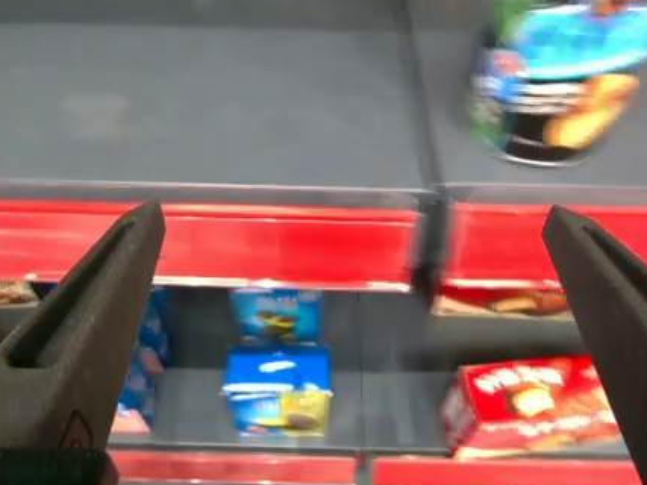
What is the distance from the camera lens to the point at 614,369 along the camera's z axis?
0.308 ft

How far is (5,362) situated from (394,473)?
1.771 feet

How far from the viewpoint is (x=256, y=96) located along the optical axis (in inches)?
10.13

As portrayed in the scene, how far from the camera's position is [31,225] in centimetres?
21.9

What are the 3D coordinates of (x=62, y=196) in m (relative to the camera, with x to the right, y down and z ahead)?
(-0.118, -0.021, 0.223)

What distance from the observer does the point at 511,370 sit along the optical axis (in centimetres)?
49.1

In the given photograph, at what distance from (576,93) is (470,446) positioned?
15.98 inches

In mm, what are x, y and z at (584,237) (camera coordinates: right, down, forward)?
(56, -1, 106)

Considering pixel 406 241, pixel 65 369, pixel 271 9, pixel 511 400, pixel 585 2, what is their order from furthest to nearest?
1. pixel 511 400
2. pixel 271 9
3. pixel 406 241
4. pixel 585 2
5. pixel 65 369

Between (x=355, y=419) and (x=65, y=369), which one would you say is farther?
(x=355, y=419)

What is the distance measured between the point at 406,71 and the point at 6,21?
0.808 ft

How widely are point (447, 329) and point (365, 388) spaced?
125 millimetres

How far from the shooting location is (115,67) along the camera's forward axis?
0.273 meters

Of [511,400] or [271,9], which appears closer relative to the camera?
[271,9]

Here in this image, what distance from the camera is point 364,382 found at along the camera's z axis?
571 mm

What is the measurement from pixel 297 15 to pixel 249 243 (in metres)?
0.161

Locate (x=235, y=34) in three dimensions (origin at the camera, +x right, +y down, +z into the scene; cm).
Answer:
(-5.2, -12.4, 29.1)

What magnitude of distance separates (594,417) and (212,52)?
18.27 inches

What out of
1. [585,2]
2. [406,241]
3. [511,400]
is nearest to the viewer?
[585,2]

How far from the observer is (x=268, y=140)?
0.238 metres

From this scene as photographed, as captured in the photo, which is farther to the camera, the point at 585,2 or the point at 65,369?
the point at 585,2

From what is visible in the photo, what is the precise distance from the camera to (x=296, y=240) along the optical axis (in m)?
0.221

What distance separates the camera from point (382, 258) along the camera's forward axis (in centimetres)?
22.6
